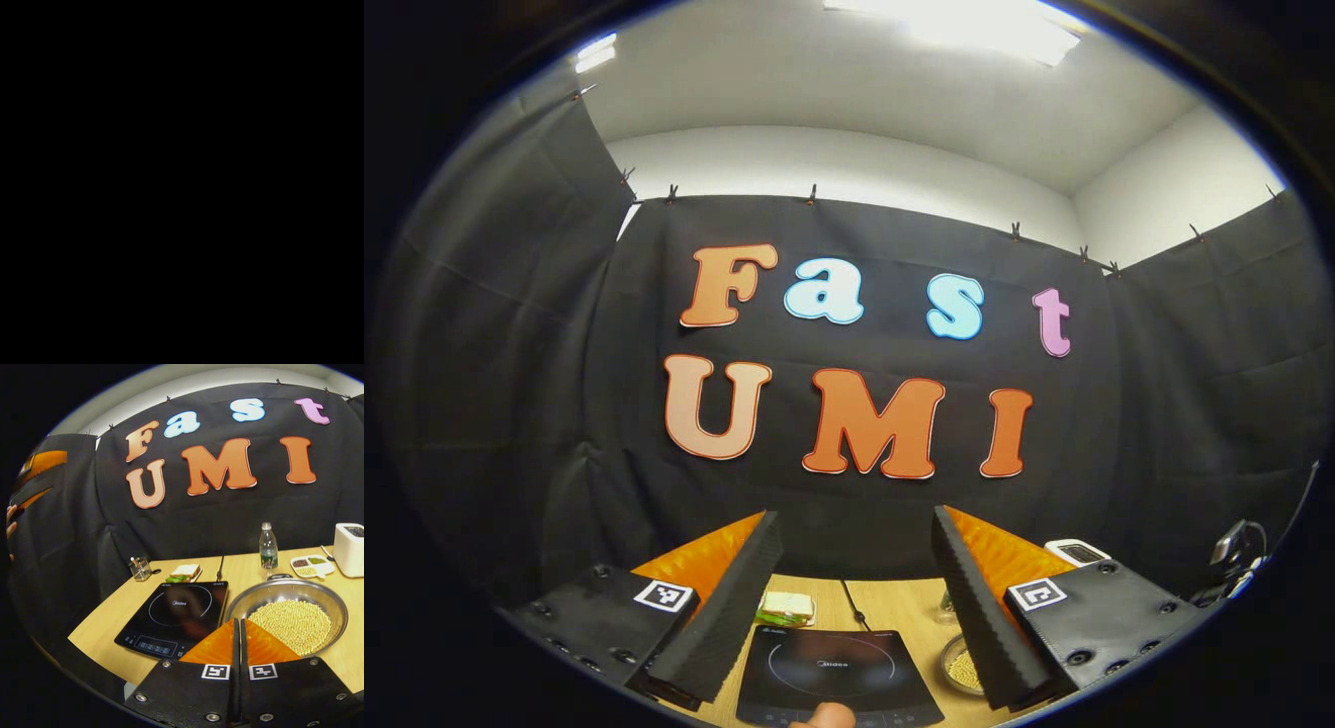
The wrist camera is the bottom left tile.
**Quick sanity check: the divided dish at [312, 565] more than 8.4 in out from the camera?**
yes

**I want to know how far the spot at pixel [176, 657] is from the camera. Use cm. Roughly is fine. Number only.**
24

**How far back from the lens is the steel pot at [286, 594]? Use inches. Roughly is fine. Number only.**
13

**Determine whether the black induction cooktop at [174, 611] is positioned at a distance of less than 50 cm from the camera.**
yes

